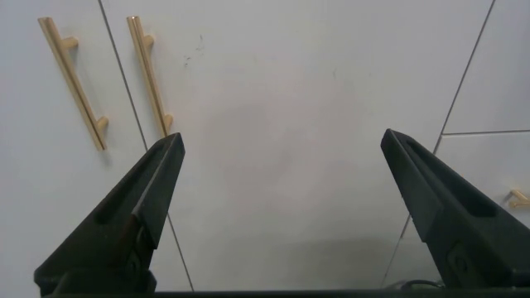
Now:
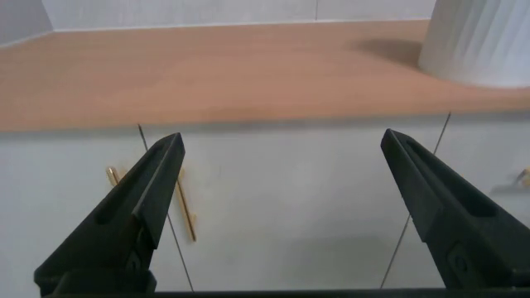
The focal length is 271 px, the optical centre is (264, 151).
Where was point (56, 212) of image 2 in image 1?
out of view
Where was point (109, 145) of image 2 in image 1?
out of view
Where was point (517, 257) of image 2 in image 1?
on the gripper
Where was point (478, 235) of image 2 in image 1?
on the gripper
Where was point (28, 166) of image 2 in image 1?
out of view
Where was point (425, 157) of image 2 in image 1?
on the gripper
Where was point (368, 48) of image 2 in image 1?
out of view
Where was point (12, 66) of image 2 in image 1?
out of view
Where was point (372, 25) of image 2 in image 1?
out of view
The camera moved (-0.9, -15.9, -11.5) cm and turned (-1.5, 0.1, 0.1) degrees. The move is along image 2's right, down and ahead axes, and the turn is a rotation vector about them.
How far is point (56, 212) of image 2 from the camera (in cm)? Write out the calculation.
In image 1: out of view, so can't triangulate
Depth ~ 38.0 cm
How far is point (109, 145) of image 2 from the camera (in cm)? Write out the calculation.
In image 1: out of view, so can't triangulate
Depth ~ 31.8 cm
